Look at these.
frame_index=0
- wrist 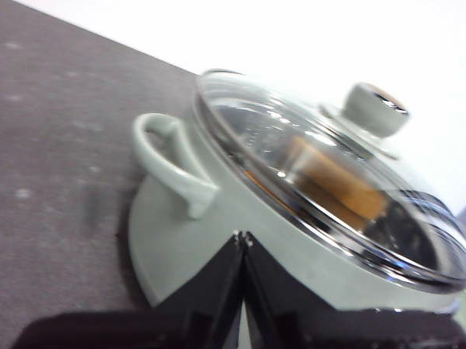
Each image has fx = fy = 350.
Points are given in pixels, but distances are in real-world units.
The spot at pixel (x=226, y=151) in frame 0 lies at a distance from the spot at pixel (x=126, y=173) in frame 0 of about 208 millimeters.
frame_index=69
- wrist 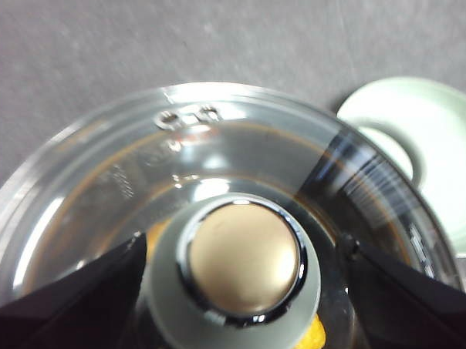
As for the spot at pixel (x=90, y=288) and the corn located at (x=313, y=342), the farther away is the corn located at (x=313, y=342).
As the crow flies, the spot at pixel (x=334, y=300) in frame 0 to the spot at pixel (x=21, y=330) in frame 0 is 176 millimeters.
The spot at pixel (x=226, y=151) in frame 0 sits 190 millimeters from the camera.
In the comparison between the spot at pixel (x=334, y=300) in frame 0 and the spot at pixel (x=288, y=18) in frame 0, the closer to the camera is the spot at pixel (x=334, y=300) in frame 0.
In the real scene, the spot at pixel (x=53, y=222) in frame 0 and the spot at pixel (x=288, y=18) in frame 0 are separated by 649 millimeters, point to point.
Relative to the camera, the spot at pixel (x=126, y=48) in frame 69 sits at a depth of 415 millimeters.
